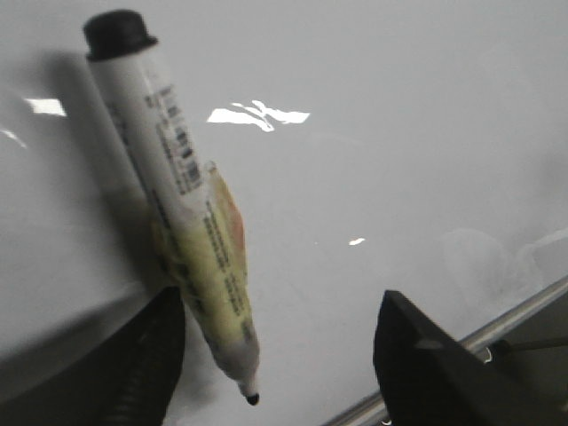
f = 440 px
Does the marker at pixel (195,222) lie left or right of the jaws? Left
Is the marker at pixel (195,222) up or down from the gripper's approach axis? Up
